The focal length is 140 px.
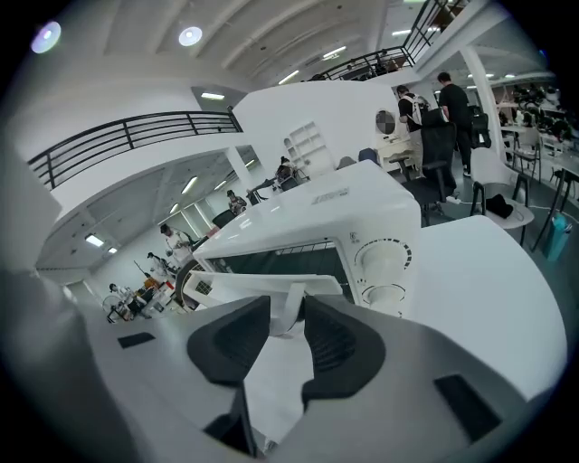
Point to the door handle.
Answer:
[291, 307]

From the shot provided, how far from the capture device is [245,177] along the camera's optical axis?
11.077ft

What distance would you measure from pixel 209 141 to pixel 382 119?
12.740ft

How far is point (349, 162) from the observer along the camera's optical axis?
291.9cm

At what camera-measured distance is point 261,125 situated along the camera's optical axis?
3123 mm

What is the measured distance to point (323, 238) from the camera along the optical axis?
0.403 ft

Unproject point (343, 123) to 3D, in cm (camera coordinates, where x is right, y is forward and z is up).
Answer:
(124.1, 252.3, 243.1)

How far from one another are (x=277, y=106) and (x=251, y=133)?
1041mm

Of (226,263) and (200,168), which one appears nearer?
(226,263)

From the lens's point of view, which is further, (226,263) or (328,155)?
(328,155)

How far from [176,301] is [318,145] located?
4.270 m

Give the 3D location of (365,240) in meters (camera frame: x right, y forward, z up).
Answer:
(0.064, 0.106, -0.009)

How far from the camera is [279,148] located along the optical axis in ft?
10.935

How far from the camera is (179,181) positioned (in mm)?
3328

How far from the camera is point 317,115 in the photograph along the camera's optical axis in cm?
259.4

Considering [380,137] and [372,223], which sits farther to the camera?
[380,137]

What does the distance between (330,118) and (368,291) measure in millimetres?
3685

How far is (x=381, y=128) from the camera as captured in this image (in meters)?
2.276
